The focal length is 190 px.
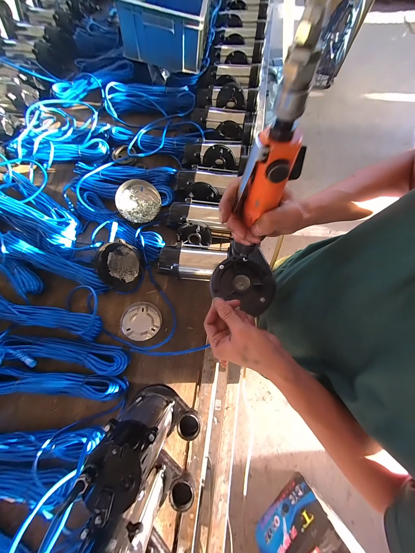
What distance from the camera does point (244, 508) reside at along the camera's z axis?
110.0cm

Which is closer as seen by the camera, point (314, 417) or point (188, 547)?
point (314, 417)

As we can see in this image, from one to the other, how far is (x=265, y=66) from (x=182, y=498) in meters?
1.64

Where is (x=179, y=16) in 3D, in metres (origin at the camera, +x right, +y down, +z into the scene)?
(-0.092, -0.862, 0.643)

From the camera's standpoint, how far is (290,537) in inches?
34.98

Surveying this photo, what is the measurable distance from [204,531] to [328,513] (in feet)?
1.97

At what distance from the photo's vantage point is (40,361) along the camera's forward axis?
0.55 meters

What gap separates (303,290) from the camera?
1.073 feet

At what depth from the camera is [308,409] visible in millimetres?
256

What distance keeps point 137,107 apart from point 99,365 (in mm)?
980

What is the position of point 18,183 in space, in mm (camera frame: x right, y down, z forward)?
(-663, -328, 682)

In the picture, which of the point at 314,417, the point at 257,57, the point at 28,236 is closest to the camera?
the point at 314,417

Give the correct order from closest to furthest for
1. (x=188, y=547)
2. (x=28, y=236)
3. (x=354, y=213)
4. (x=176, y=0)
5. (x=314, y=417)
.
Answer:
(x=314, y=417), (x=354, y=213), (x=188, y=547), (x=28, y=236), (x=176, y=0)

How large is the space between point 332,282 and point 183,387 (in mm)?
463

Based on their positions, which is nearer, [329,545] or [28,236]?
[28,236]

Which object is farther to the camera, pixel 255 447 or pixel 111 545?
pixel 255 447

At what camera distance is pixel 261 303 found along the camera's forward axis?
0.34 meters

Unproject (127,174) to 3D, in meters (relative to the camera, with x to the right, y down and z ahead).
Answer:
(-0.283, -0.362, 0.691)

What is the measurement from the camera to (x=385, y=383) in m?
0.21

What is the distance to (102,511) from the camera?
9.95 inches

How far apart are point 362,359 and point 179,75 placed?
1.12 m

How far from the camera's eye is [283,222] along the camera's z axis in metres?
0.21

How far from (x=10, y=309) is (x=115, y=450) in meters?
0.53
